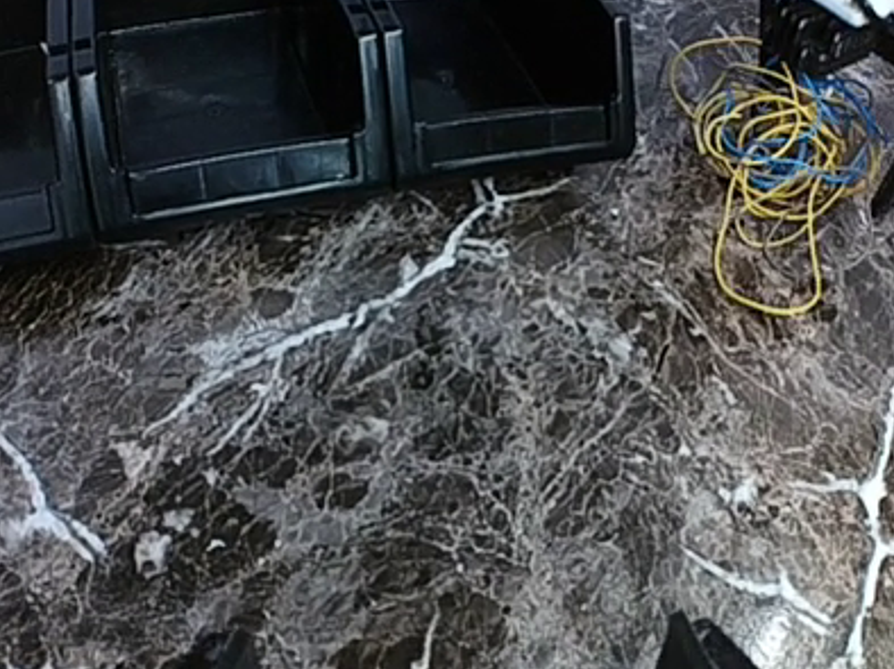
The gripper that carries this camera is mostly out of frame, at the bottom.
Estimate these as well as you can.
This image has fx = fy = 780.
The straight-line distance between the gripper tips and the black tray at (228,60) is 35 cm.
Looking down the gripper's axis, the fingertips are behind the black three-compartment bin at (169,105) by 30 cm.
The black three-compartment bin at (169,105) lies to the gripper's left.
